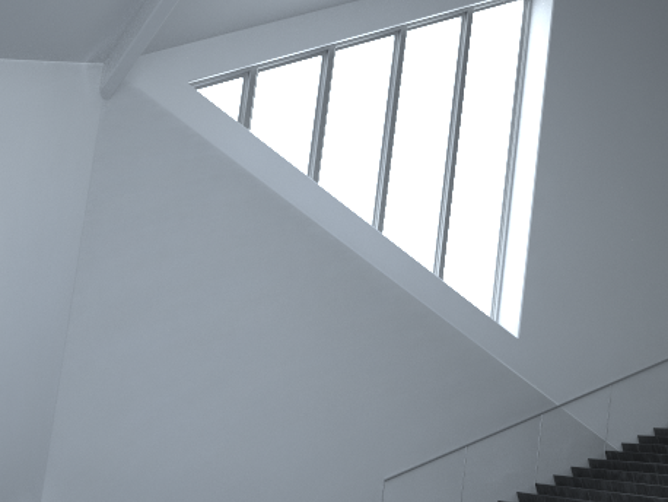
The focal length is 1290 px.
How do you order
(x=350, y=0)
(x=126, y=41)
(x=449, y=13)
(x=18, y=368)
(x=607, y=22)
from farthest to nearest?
(x=607, y=22), (x=449, y=13), (x=350, y=0), (x=126, y=41), (x=18, y=368)

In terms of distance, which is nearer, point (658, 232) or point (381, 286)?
point (381, 286)

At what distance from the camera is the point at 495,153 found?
69.4ft

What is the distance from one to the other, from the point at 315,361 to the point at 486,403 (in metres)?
3.27

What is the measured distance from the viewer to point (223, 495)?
17.0 metres

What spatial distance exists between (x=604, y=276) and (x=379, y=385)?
16.5 ft

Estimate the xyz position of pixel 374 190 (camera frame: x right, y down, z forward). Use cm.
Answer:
(60, -91, 1963)

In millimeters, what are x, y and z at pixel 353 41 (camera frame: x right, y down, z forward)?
(288, -3125, 19436)

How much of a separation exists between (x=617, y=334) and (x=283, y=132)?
274 inches

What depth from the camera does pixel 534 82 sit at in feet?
69.7

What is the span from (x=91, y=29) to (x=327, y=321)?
5530mm

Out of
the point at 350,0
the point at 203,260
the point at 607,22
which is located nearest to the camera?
the point at 203,260

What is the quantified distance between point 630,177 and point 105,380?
10315mm

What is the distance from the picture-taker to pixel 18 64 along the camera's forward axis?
14.1m

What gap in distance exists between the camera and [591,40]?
21768 mm

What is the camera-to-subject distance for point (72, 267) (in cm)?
1584

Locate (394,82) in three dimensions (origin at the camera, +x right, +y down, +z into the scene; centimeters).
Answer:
(92, -257, 1986)

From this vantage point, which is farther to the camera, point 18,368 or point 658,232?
point 658,232

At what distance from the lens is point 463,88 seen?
20.7 meters

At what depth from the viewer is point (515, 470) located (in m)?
20.2

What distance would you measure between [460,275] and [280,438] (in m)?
4.55

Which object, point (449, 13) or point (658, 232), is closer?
point (449, 13)

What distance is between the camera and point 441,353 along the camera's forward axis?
19421mm
